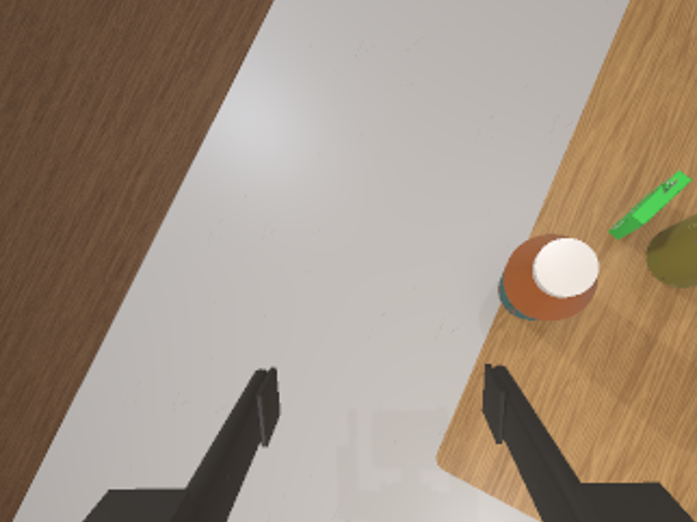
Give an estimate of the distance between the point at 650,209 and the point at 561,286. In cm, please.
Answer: 15 cm
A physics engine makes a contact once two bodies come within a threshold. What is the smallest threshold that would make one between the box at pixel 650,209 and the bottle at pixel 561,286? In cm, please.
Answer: 6 cm
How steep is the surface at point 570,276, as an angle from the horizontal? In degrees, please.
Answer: 0°
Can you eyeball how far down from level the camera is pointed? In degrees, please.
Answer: 70°
